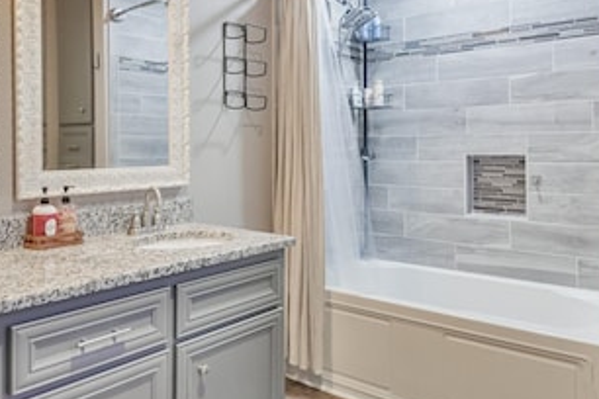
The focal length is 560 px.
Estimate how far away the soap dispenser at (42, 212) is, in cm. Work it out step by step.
Edges: (44, 187), (42, 238)
Actual size ≈ 17.7 cm
Size in pixels = sqrt((44 - 42)^2 + (238 - 187)^2) = 51 px
Depth = focal length * actual size / size in pixels = 560 * 17.7 / 51 = 194.4 cm
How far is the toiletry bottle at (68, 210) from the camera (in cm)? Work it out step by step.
Edges: (64, 186), (72, 234)
Actual size ≈ 17.5 cm
Size in pixels = sqrt((72 - 64)^2 + (234 - 186)^2) = 49 px
Depth = focal length * actual size / size in pixels = 560 * 17.5 / 49 = 200.0 cm
